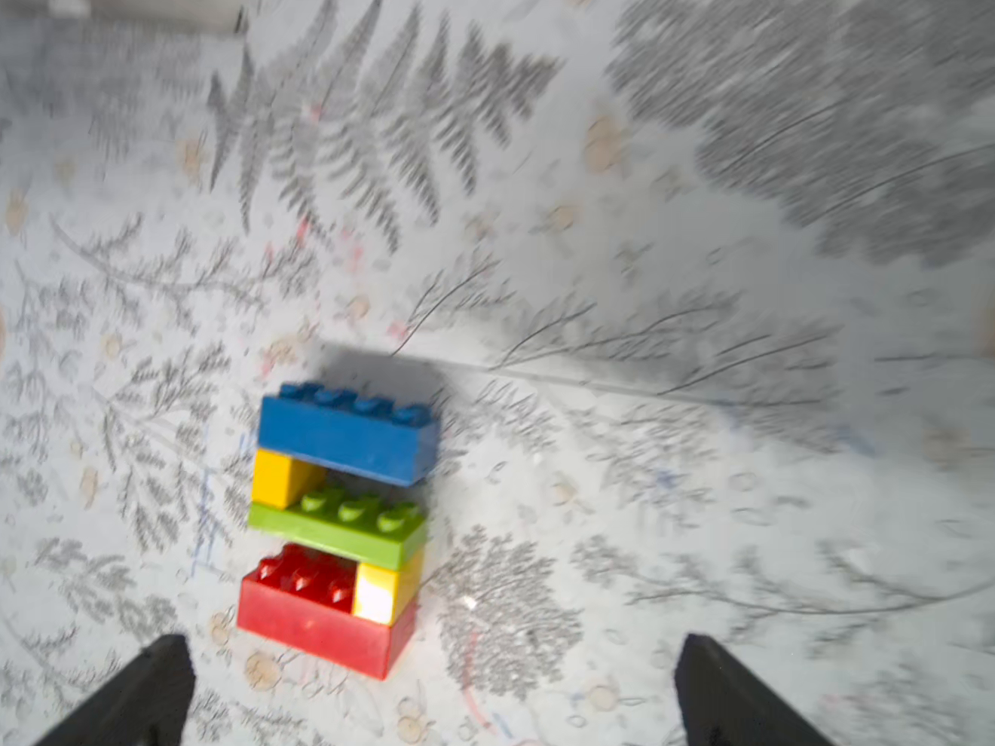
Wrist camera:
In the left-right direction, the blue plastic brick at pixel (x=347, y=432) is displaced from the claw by 32 mm to the left.
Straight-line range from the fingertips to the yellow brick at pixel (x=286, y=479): 111 mm.
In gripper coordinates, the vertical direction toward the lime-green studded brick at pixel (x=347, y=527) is down.
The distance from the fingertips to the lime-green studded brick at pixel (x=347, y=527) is 94 mm.
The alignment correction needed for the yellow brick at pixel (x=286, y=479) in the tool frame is 56 mm to the left and 30 mm down.
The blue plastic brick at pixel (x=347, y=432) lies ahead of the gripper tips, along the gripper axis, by 91 mm.
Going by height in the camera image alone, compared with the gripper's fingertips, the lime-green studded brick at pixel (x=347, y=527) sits higher.
